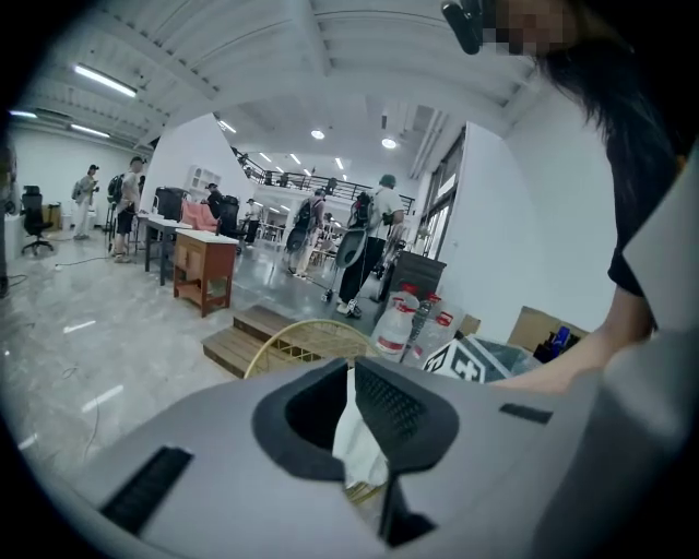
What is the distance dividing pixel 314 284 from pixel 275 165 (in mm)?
7043

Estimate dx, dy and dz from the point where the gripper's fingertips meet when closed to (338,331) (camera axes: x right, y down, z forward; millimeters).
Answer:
(-106, 441, 1341)

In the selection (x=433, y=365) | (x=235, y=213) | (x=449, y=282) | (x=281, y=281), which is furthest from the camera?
(x=235, y=213)

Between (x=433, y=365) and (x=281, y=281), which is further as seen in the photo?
(x=281, y=281)

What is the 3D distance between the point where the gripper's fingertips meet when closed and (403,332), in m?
1.15

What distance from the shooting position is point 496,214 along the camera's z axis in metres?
1.19

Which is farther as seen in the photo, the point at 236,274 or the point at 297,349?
the point at 236,274

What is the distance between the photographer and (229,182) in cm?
415.5

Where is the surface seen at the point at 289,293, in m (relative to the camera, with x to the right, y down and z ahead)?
(-0.734, 0.202, 1.988)

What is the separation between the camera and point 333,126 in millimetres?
4876

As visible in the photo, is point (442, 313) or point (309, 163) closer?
point (442, 313)

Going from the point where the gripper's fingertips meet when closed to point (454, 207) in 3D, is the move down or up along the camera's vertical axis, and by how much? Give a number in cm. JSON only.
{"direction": "up", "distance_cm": 114.6}

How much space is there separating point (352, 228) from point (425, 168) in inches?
232.80

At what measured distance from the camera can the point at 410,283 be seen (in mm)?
1598

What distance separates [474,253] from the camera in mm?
1466

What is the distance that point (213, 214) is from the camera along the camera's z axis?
2646 millimetres

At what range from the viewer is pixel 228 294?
5.150 ft

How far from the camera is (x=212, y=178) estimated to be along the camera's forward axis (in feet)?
11.16

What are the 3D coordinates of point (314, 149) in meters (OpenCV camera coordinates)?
(-1.423, -5.252, 5.695)

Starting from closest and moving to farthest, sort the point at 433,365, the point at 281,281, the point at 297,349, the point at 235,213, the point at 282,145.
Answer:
1. the point at 433,365
2. the point at 297,349
3. the point at 281,281
4. the point at 235,213
5. the point at 282,145

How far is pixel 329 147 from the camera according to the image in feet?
18.40

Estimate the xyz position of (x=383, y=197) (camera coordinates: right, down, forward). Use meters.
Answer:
(0.354, -0.810, 1.555)

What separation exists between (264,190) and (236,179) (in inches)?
72.13

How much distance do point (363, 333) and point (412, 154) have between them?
6.76 m

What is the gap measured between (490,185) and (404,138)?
16.768 ft

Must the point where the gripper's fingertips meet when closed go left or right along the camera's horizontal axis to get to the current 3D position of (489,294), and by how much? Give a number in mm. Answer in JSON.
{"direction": "right", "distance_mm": 1130}

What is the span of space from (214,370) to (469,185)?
3387 mm
